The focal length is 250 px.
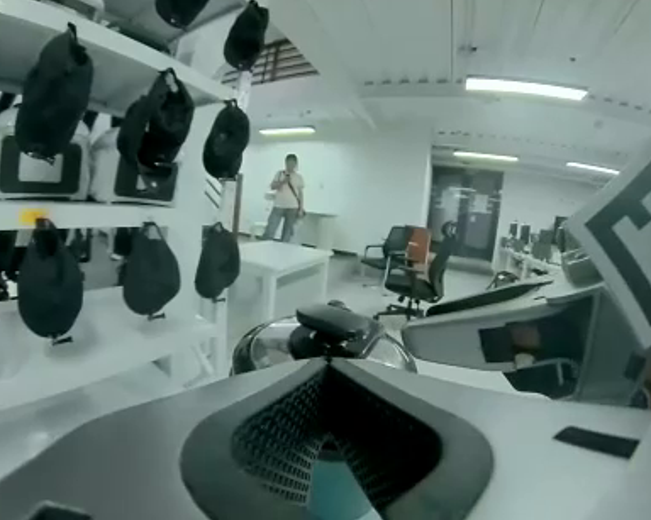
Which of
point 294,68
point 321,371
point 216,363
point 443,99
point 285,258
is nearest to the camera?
point 321,371

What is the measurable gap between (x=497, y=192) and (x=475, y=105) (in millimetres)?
2137

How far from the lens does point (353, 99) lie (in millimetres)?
3055

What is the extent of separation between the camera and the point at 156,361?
4.082 ft

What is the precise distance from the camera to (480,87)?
6.327 ft

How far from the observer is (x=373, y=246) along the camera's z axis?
3926 millimetres

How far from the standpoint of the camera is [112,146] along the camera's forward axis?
610 millimetres

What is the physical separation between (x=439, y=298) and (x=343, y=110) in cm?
334.7

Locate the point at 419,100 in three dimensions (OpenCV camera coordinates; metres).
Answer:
(1.330, -2.206, 3.055)

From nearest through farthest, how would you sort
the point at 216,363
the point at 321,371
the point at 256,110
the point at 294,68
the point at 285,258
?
the point at 321,371 → the point at 216,363 → the point at 285,258 → the point at 294,68 → the point at 256,110

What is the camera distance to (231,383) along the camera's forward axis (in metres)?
0.084

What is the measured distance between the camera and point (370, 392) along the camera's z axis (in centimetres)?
8.2

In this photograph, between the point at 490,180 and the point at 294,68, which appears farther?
the point at 490,180

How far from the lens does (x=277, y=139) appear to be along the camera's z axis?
4.637 meters

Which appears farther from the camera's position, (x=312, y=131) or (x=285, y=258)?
(x=312, y=131)

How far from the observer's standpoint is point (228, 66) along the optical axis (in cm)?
78.8

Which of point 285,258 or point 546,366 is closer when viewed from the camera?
point 546,366

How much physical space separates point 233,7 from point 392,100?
294.0 cm

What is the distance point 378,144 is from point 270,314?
3.709 metres

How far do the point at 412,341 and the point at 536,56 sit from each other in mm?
3229

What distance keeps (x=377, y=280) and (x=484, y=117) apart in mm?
3066

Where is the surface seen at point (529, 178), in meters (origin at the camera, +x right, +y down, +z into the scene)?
(4.028, -1.511, 4.094)

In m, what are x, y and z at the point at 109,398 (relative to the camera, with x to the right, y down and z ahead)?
(-0.965, 0.655, 0.892)
